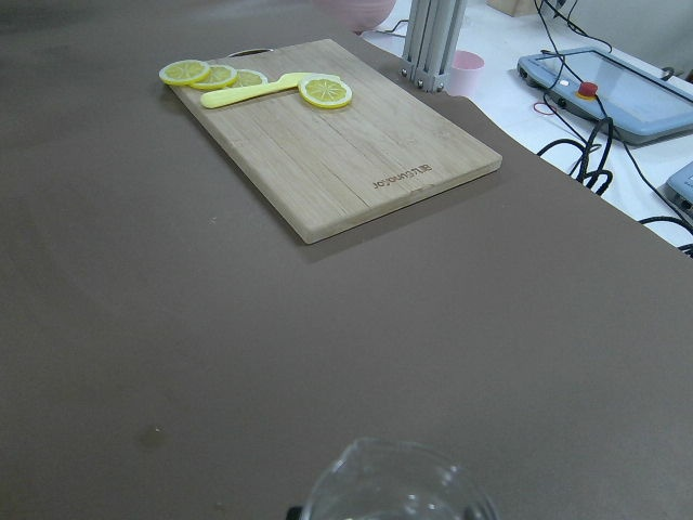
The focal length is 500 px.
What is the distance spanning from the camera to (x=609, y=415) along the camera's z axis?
0.334m

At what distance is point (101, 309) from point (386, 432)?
0.217m

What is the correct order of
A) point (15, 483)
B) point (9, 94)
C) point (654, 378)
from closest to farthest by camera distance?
1. point (15, 483)
2. point (654, 378)
3. point (9, 94)

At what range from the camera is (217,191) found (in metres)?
0.465

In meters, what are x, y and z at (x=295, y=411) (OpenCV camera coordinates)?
(-0.033, 0.096, 0.316)

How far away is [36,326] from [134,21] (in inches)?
21.85

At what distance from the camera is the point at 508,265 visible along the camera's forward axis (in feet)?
1.409

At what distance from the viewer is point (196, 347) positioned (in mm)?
342

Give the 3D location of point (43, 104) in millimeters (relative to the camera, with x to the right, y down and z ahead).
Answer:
(-330, -168, 543)

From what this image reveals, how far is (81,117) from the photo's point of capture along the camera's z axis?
53.1 centimetres

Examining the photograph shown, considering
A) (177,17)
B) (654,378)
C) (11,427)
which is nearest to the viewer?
(11,427)

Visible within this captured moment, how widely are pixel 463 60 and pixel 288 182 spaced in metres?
0.493

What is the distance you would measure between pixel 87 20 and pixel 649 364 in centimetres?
80.3

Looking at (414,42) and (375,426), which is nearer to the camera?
(375,426)

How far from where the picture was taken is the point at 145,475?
0.279m

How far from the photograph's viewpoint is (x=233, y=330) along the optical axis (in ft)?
1.162

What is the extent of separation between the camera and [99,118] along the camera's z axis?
0.532 m

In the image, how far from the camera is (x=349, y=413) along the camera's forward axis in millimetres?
318

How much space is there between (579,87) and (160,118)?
2.229ft

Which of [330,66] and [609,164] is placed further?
[609,164]

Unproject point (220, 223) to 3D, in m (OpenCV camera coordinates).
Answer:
(-0.110, -0.030, 0.433)

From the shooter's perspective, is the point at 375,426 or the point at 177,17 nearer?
the point at 375,426

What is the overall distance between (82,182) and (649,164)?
0.766 meters
